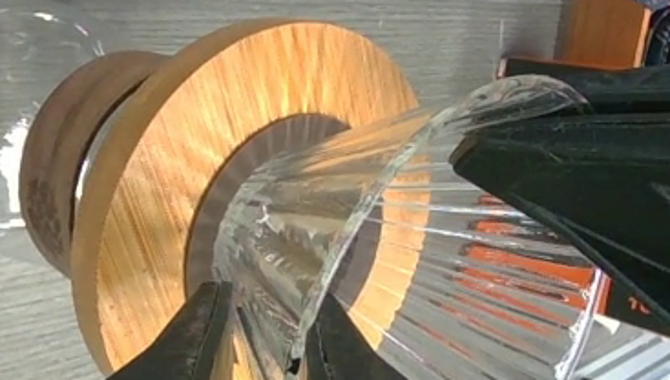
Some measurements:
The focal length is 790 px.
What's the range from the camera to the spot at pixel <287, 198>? About 6.0 in from the camera.
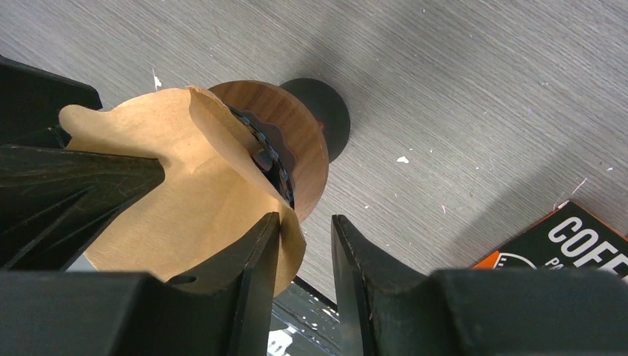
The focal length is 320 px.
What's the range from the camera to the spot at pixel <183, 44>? About 13.1 in from the camera.
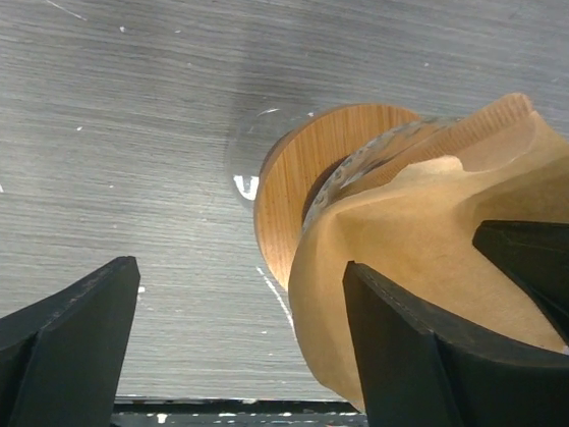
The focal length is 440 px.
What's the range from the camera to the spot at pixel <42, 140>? About 11.4 in from the camera.
